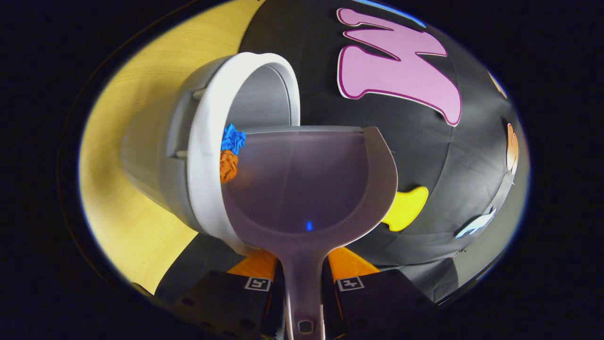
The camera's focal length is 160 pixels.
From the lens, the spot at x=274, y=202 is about 15.6 cm away.
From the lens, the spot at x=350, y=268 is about 8.3 cm away.
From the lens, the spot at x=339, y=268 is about 8.4 cm away.
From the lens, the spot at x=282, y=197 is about 15.8 cm away.
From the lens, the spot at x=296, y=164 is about 17.0 cm away.
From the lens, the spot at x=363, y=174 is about 16.6 cm away.
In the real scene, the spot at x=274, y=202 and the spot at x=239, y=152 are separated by 8.0 cm, point to point.
